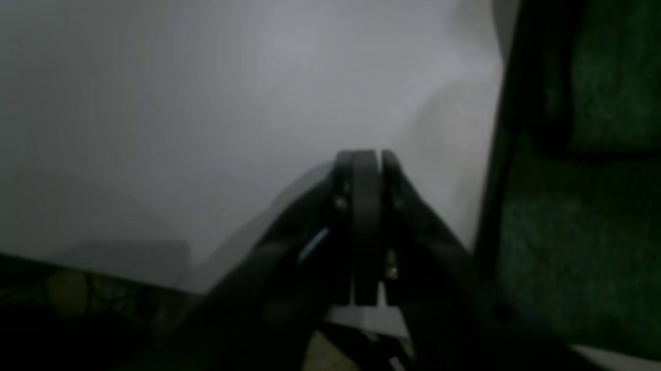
Input: How far into the scene is point (526, 223), counting from the camera in cm?
Output: roughly 11.8 centimeters
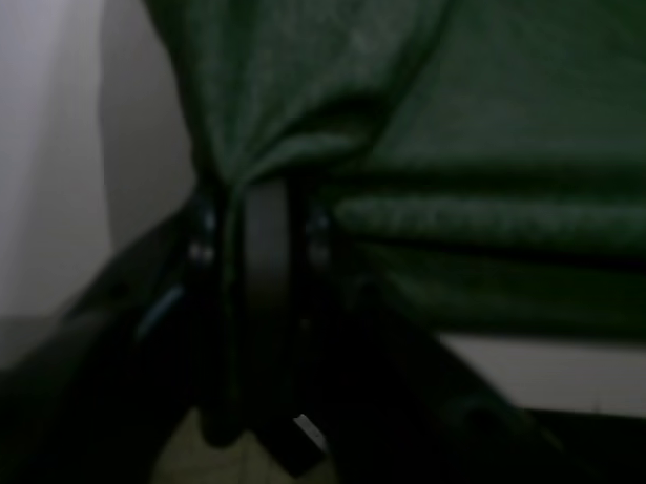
Input: How far into the scene is point (398, 109), counting from the camera in cm?
Output: roughly 14.3 centimeters
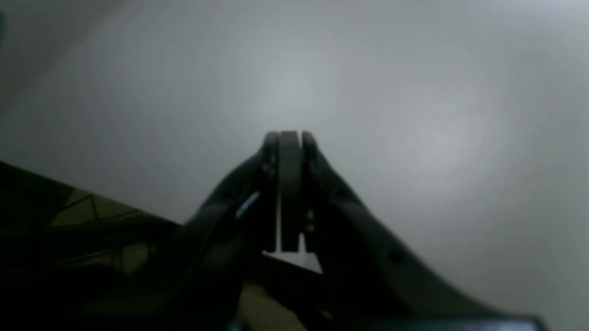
Input: How far into the scene is point (519, 296), counting from the camera in cm?
Output: roughly 17.1 centimeters
